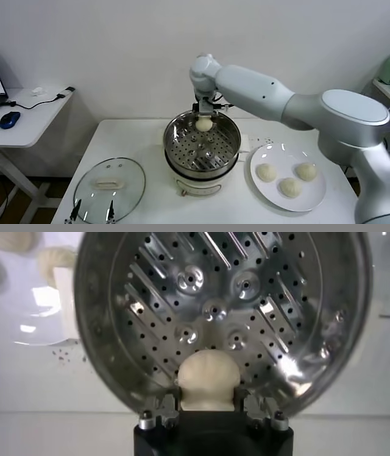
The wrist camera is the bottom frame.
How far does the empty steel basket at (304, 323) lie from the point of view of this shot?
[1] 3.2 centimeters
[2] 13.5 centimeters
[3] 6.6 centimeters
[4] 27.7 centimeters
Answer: [4] 27.7 centimeters
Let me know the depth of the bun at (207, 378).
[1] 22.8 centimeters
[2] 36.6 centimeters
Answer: [1] 22.8 centimeters
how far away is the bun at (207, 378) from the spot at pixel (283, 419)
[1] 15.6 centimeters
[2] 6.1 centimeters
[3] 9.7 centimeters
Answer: [3] 9.7 centimeters
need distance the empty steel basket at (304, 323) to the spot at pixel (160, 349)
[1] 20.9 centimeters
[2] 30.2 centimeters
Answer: [1] 20.9 centimeters
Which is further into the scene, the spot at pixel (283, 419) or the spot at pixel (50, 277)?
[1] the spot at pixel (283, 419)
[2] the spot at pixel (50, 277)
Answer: [2] the spot at pixel (50, 277)
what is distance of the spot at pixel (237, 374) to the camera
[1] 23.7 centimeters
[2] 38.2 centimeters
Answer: [1] 23.7 centimeters
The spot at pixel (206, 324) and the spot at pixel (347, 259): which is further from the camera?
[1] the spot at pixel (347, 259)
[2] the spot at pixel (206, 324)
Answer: [2] the spot at pixel (206, 324)
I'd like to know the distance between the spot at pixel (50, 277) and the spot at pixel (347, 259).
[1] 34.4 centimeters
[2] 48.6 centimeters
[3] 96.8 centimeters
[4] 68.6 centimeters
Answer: [2] 48.6 centimeters
